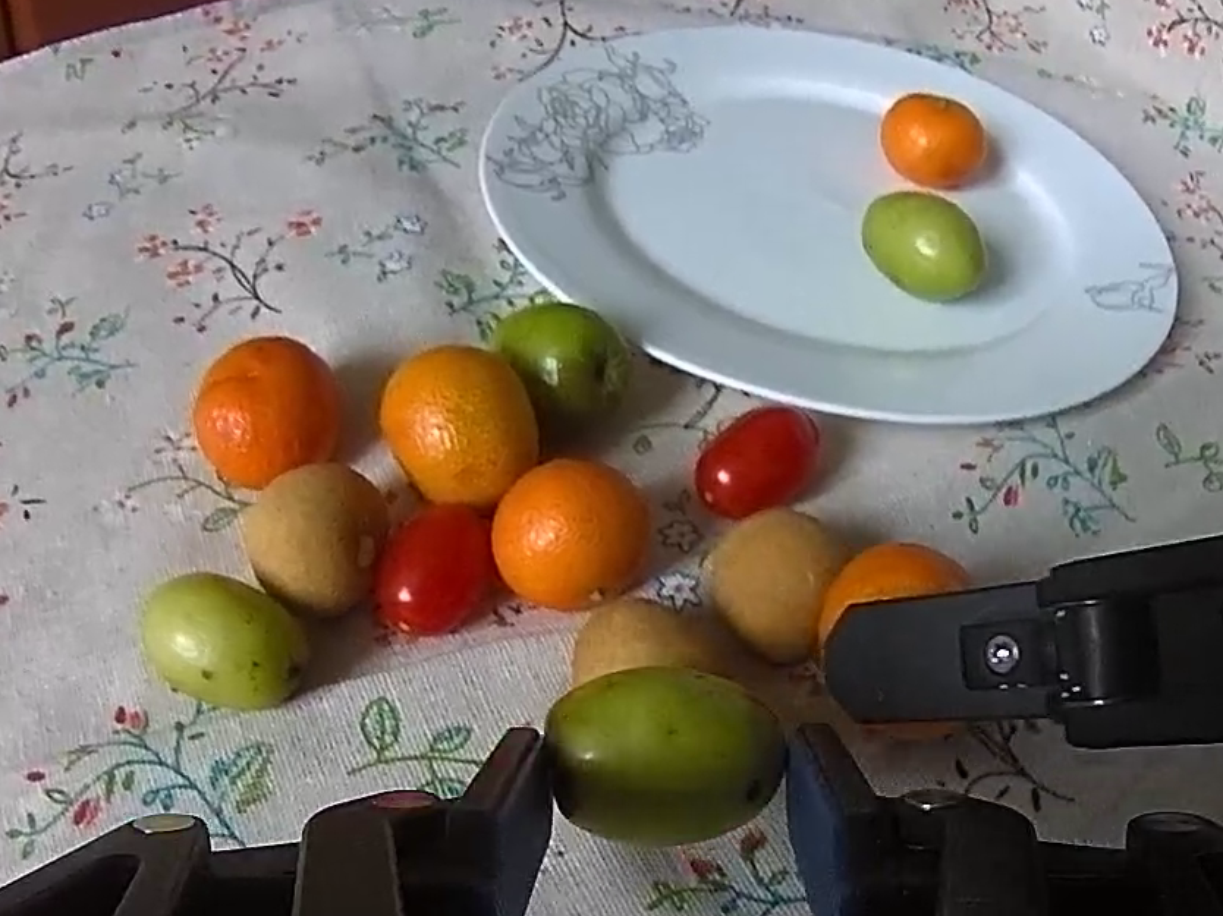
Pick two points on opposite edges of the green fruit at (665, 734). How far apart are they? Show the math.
Actual span ~ 2.5 cm
Endpoints: (657, 666), (679, 845)
Span in pixels = sqrt((679 - 657)**2 + (845 - 666)**2) = 180 px
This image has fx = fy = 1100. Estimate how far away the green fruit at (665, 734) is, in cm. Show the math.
Depth = focal length * actual span / span in pixels = 1100 * 2.5 / 180 = 15.3 cm
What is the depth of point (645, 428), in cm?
25.2
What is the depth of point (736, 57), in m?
0.364
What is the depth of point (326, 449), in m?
0.223
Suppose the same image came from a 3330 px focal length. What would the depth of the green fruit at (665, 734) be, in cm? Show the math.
Depth = focal length * actual span / span in pixels = 3330 * 2.5 / 180 = 46.2 cm
